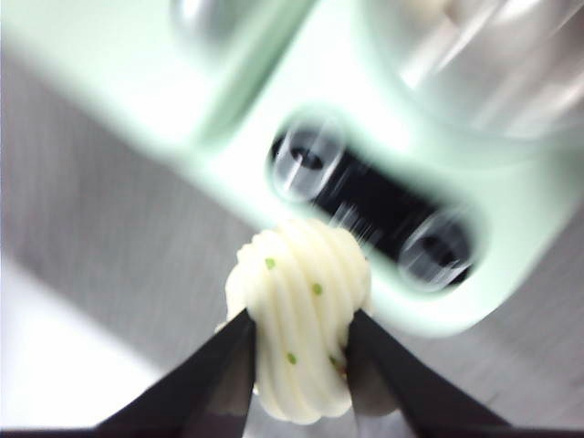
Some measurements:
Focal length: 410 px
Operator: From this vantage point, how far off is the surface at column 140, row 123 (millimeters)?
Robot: about 213 millimeters
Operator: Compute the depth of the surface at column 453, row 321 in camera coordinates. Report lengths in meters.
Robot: about 0.228 meters
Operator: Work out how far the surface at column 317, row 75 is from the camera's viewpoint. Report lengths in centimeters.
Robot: about 22.7 centimeters
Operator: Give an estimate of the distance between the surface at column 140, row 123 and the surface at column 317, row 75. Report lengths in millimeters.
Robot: about 98 millimeters
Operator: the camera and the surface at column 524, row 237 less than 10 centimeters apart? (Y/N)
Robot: N
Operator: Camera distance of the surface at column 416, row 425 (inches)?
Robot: about 2.6 inches
